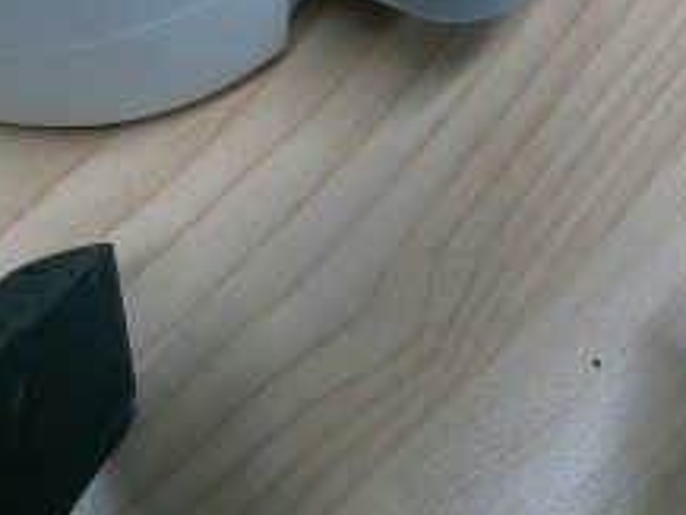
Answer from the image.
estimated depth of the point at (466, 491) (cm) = 9.1
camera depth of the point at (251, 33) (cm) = 11.1
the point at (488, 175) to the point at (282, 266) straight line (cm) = 3.7
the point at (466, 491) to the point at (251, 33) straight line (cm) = 7.6
